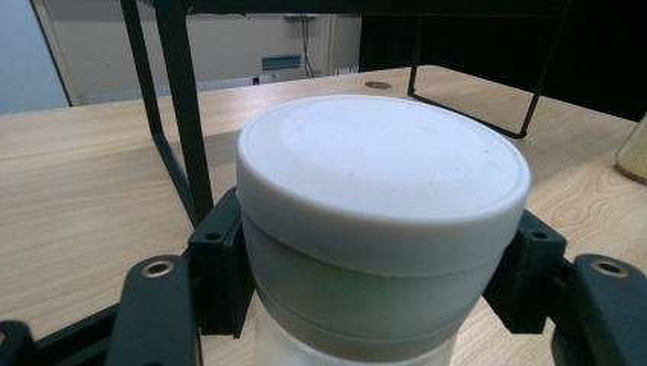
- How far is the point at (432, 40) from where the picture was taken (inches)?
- 42.4 inches
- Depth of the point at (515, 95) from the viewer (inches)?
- 24.5 inches
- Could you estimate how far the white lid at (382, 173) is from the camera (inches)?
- 2.4 inches
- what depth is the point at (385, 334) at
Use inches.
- 2.5 inches
